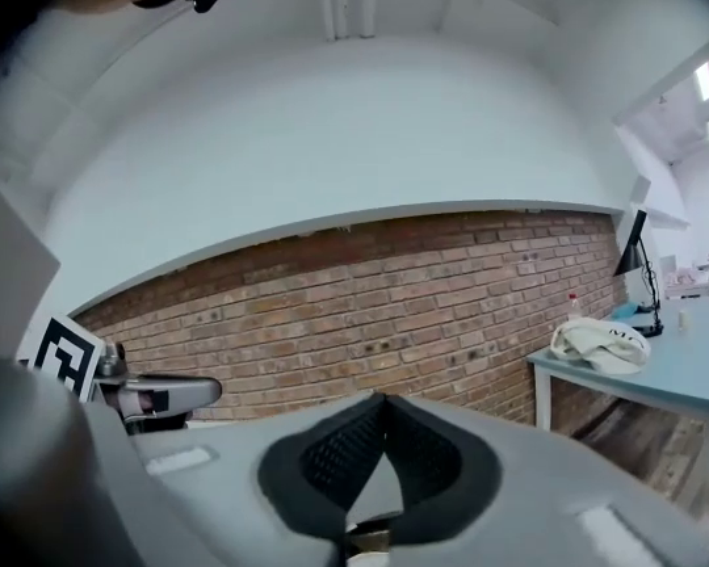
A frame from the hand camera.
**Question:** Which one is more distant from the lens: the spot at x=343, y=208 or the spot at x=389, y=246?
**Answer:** The spot at x=389, y=246

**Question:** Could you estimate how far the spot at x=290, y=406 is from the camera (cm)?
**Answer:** 68 centimetres

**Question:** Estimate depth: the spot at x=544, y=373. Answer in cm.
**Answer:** 58 centimetres

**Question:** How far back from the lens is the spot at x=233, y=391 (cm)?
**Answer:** 70 centimetres

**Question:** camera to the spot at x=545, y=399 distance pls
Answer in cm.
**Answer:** 56 centimetres

